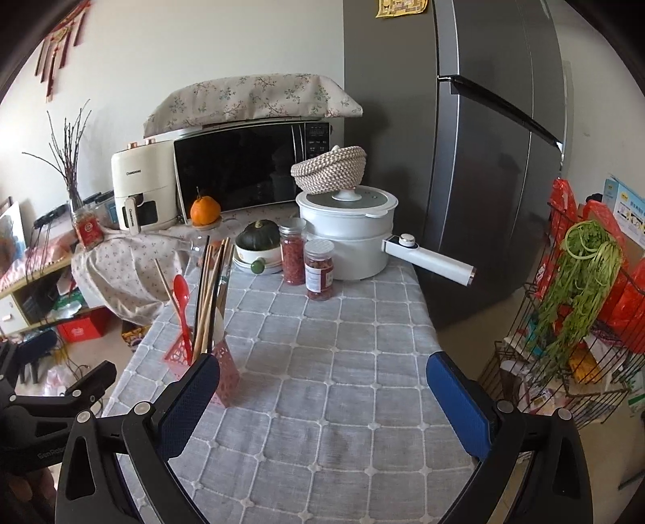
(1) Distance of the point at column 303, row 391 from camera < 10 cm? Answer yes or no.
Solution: No
